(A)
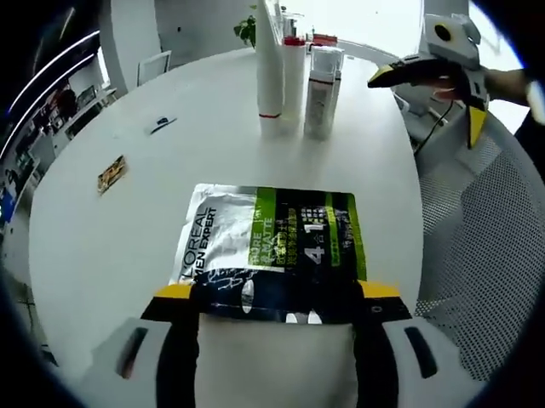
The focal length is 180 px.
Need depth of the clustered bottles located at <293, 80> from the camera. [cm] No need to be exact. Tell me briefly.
Its depth is about 20 centimeters.
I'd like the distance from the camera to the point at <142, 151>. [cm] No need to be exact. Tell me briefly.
Around 22 centimeters.
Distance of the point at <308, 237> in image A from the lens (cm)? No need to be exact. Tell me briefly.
Maybe 15 centimeters.
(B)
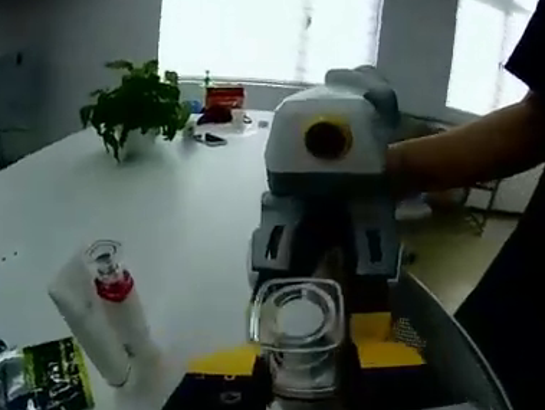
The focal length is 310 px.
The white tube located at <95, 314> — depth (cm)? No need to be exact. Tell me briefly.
Roughly 23 centimeters from the viewpoint.
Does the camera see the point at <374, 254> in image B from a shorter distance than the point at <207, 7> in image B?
Yep.
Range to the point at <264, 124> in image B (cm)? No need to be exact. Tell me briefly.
Around 155 centimeters.
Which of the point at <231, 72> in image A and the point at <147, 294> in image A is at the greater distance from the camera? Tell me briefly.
That's the point at <231, 72> in image A.
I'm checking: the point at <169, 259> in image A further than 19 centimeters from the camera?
Nope.
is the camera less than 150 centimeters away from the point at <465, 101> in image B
Nope.
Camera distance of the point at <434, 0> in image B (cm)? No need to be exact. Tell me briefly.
The camera is 180 centimeters from the point at <434, 0> in image B.
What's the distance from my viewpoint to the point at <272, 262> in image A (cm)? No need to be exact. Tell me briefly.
The camera is 13 centimeters from the point at <272, 262> in image A.
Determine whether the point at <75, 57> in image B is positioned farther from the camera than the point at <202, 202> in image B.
Yep.
